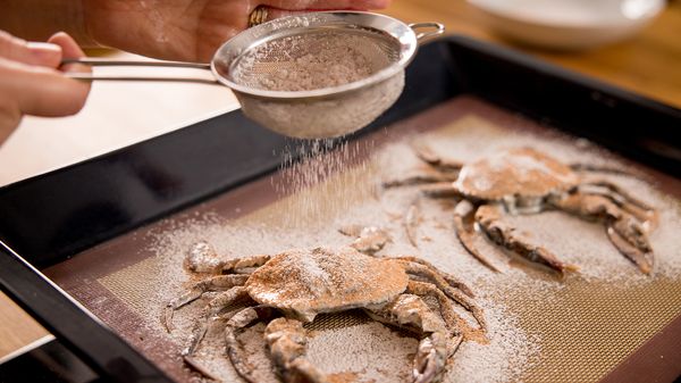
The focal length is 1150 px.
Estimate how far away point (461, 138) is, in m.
0.608
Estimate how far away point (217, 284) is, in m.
0.476
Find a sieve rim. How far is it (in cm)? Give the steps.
Location: (343, 17)
Endpoints: (211, 65), (415, 40)
Apparent size = sqrt((415 - 211)**2 + (65 - 40)**2) = 206 px
Actual size ~ 8.4 cm
Distance = focal length * actual size / apparent size = 1150 * 8.4 / 206 = 46.9 cm
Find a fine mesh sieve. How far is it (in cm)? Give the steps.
Location: (310, 69)
Endpoints: (72, 76), (443, 28)
Apparent size = sqrt((443 - 72)**2 + (76 - 28)**2) = 374 px
Actual size ~ 15.2 cm
Distance = focal length * actual size / apparent size = 1150 * 15.2 / 374 = 46.7 cm
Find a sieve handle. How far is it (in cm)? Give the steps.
Location: (137, 64)
Endpoints: (61, 64), (218, 82)
Apparent size = sqrt((218 - 61)**2 + (82 - 64)**2) = 158 px
Actual size ~ 5.8 cm
Distance = focal length * actual size / apparent size = 1150 * 5.8 / 158 = 42.2 cm
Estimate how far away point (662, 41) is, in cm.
72.4
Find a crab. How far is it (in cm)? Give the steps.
Location: (534, 197)
Endpoints: (384, 183), (654, 224)
Apparent size = sqrt((654 - 384)**2 + (224 - 183)**2) = 273 px
Actual size ~ 12.8 cm
Distance = focal length * actual size / apparent size = 1150 * 12.8 / 273 = 53.9 cm
